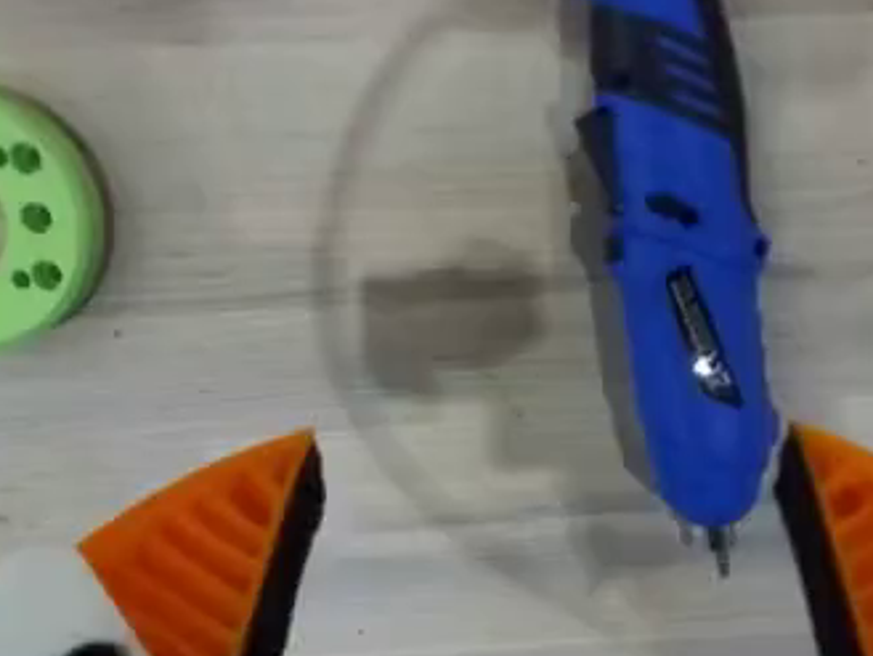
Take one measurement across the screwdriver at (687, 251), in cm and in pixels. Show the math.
True size: about 5.3 cm
Opposite edges: (608, 266), (765, 238)
Apparent size = sqrt((765 - 608)^2 + (266 - 238)^2) = 159 px
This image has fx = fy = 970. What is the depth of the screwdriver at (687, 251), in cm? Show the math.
Depth = focal length * true size / apparent size = 970 * 5.3 / 159 = 32.3 cm
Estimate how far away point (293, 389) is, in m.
0.362
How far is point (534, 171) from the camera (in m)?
0.345
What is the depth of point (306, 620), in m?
0.389
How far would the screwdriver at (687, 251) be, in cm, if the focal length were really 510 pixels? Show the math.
Depth = focal length * true size / apparent size = 510 * 5.3 / 159 = 17.0 cm
